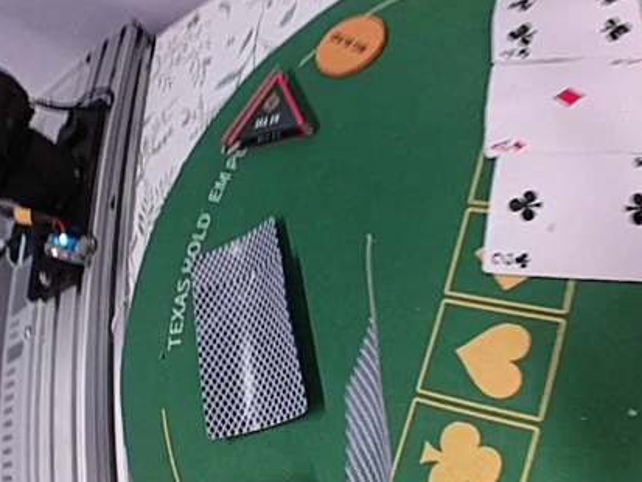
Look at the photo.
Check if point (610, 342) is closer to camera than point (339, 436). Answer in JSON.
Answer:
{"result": true}
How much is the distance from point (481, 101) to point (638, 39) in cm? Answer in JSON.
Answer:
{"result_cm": 9.2}
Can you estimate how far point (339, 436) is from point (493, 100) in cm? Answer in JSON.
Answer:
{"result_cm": 18.0}
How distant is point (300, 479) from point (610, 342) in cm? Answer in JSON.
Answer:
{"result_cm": 14.8}
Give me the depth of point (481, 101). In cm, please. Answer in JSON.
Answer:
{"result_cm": 26.1}
